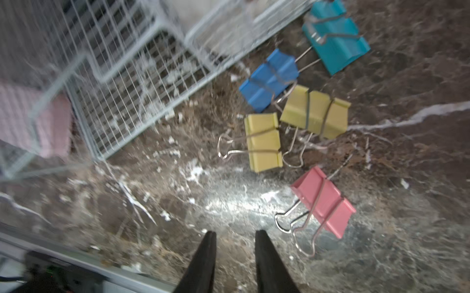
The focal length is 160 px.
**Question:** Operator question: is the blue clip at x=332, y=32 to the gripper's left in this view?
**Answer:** No

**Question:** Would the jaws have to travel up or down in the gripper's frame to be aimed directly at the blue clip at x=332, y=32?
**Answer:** Up

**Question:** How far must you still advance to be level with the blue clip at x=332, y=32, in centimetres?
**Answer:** Approximately 9.4 cm

